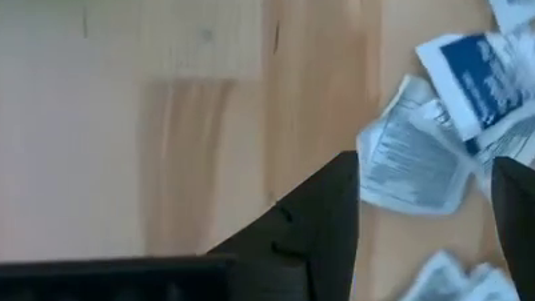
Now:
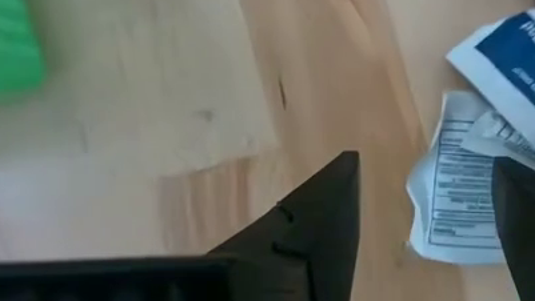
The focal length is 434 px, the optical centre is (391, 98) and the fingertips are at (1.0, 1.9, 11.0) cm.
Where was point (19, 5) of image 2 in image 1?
out of view
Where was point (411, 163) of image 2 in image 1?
[365, 122]
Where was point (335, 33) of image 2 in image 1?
[334, 2]
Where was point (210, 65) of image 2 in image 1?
out of view
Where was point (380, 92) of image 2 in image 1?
[356, 60]
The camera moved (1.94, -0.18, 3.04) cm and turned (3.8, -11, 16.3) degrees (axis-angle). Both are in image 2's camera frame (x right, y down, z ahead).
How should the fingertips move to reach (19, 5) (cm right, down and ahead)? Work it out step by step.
In image 1: out of view, so can't triangulate
Depth by eye ~ 12.7 cm
Right of the camera ~ -11.1 cm
Down from the camera ~ -2.8 cm
From the fingertips = (right, down, depth) - fingertips = (-11.1, -2.8, 12.7) - (1.0, 1.9, 11.0) = (-12.1, -4.7, 1.7) cm
Would closing now pinch that exact spot? no
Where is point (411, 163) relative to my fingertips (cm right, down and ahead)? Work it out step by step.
In image 1: (365, 122)
Lens distortion: small
Corrected for the turn = (365, 122) rotated by (-3.8, 11, -16.3) degrees = (460, 146)
Parallax in x = 460 - 411 = 49 px
Pixels from centre = 460 - 391 = 69 px
Depth = (focal length * move right - pixels from centre * move ahead) / parallax = (434 * 1.94 - 69 * 3.04) / 49 = (841.96 - 209.76) / 49 = 632.2 / 49 = 12.9 cm
Right of the camera = (x - centre x) * depth / focal length = (411 - 391) * 12.9 / 434 = 0.6 cm
Down from the camera = (y - centre y) * depth / focal length = (163 - 98) * 12.9 / 434 = 1.9 cm
From the fingertips = (right, down, depth) - fingertips = (0.6, 1.9, 12.9) - (1.0, 1.9, 11.0) = (-0.4, 0.0, 1.9) cm
Would closing now pinch that exact spot? no
